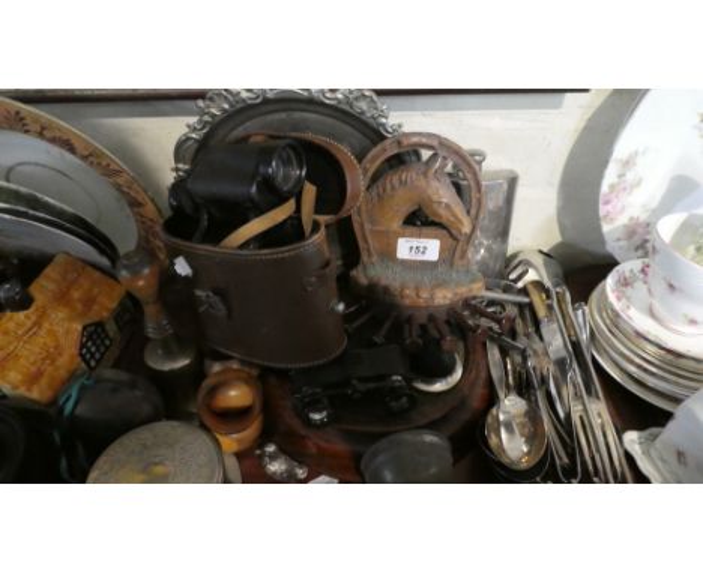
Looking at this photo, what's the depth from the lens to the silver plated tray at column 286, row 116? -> about 55.4 centimeters
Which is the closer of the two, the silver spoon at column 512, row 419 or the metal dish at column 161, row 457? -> the metal dish
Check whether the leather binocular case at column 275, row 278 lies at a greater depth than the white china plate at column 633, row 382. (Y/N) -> N
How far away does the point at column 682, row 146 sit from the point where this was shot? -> about 59.5 centimeters
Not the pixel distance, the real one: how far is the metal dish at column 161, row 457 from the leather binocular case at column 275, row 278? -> about 19.2 centimeters
